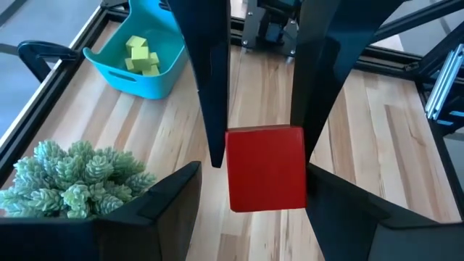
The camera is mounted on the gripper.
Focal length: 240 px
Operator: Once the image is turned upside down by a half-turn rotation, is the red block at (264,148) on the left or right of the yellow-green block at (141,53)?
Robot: left
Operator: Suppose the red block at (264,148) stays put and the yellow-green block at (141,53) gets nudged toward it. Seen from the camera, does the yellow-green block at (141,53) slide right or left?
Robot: right
